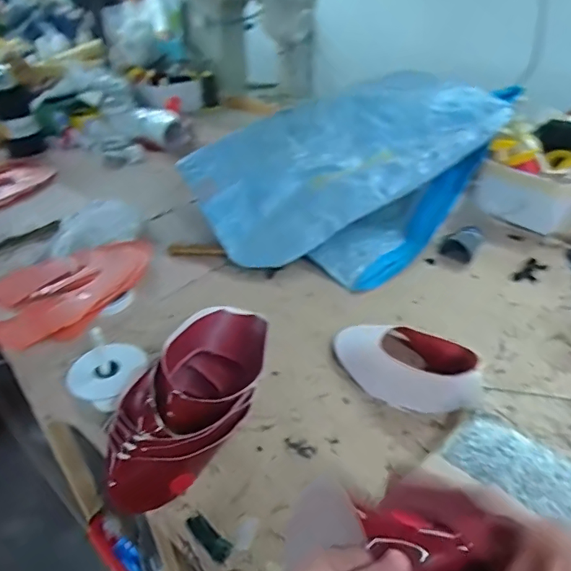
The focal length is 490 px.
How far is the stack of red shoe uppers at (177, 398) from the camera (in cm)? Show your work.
Endpoints: (261, 316), (112, 507)
Actual size: about 27.9 cm
Size in the image = sqrt((261 - 112)^2 + (507 - 316)^2) = 242 px
Distance = focal length * actual size / size in the image = 490 * 27.9 / 242 = 56.5 cm
